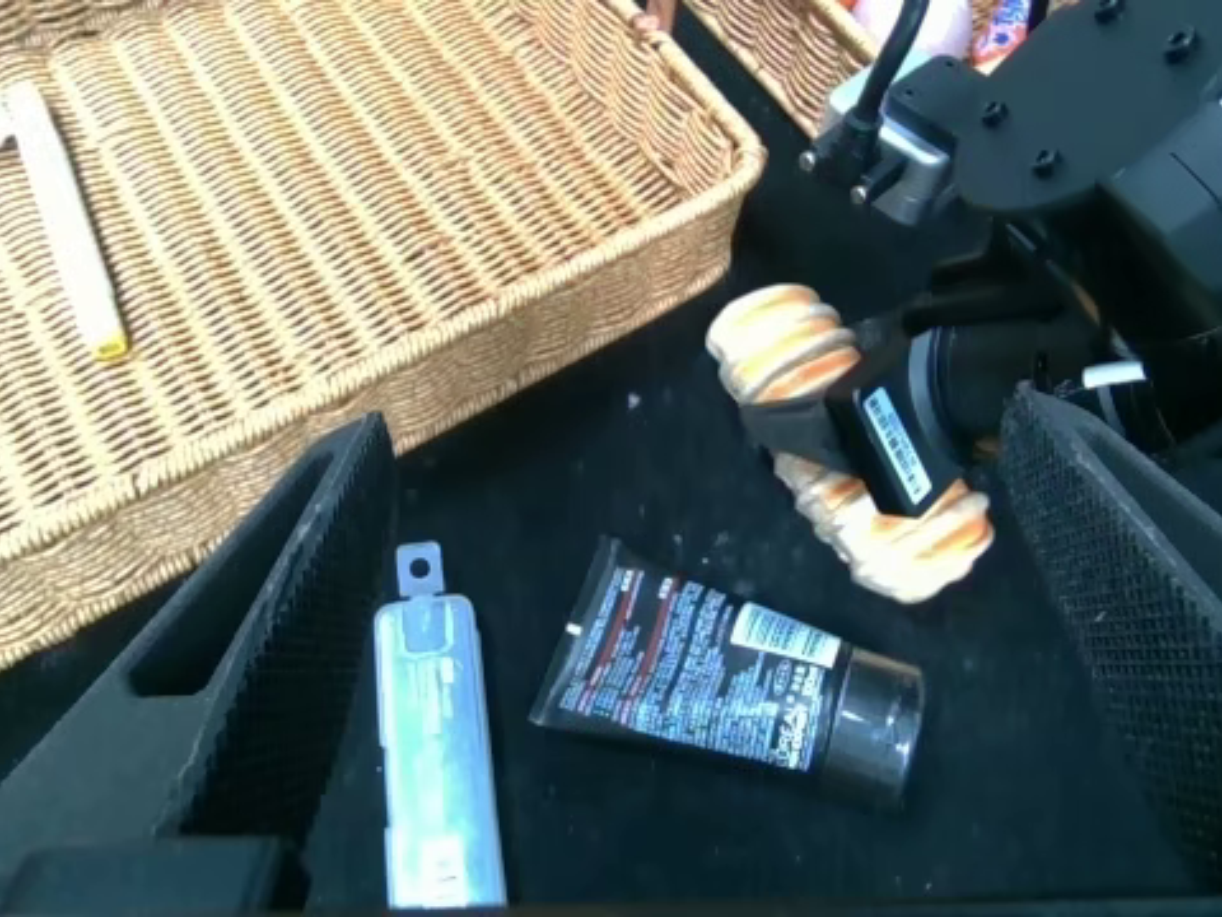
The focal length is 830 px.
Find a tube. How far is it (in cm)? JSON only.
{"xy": [688, 671], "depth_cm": 28.7}
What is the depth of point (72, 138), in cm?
38.4
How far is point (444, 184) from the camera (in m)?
0.395
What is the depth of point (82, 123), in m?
0.389
